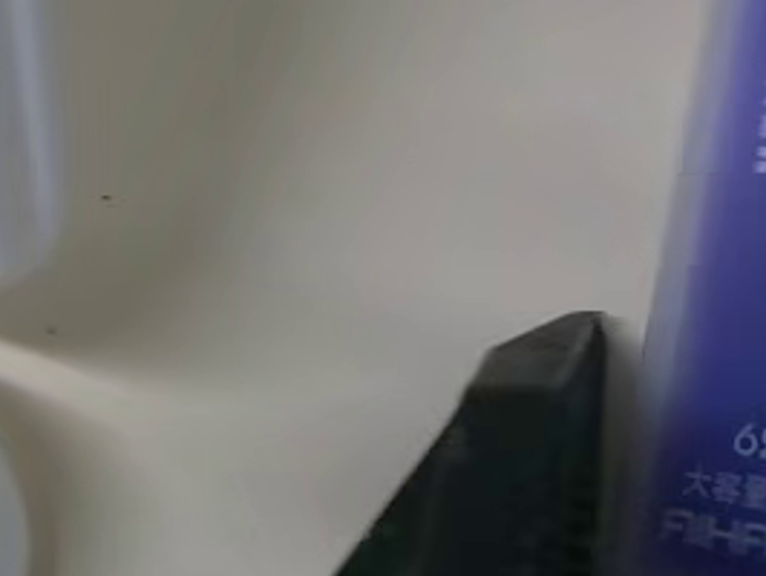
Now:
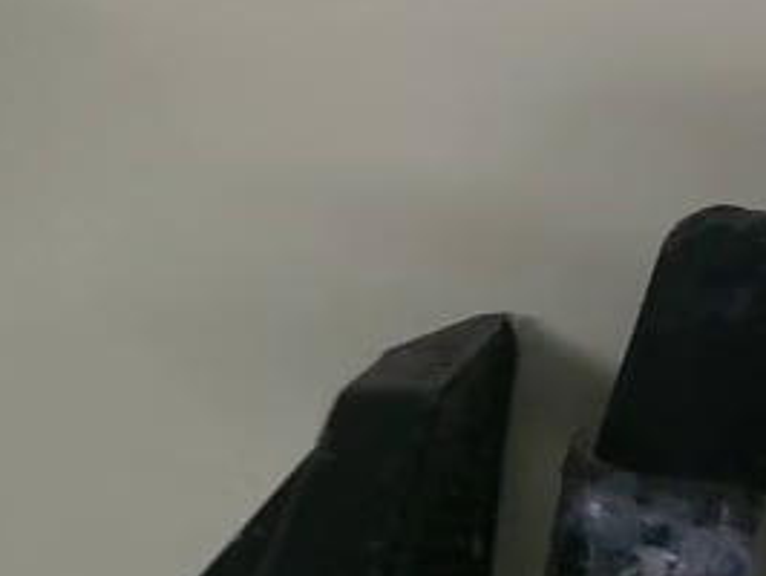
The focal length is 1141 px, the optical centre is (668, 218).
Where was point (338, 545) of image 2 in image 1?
on the gripper
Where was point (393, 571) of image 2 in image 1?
on the gripper
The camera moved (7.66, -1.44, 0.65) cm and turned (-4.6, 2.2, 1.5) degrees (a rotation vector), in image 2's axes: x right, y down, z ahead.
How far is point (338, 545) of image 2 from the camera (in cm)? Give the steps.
Same point in image 1: it moves with the camera, so can't triangulate
Depth ≈ 6.7 cm
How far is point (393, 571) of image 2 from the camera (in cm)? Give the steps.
Same point in image 1: it moves with the camera, so can't triangulate
Depth ≈ 6.6 cm
